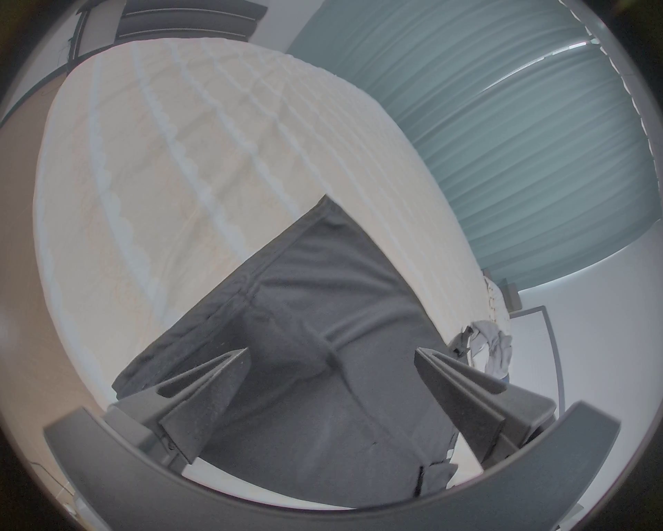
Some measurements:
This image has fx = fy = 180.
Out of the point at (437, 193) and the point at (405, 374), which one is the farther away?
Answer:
The point at (437, 193).
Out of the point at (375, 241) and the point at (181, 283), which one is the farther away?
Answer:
The point at (375, 241).
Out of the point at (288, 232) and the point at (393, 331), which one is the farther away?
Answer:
The point at (393, 331).
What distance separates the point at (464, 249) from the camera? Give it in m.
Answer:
0.832 metres.
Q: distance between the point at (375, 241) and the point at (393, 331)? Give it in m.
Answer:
0.138 metres.
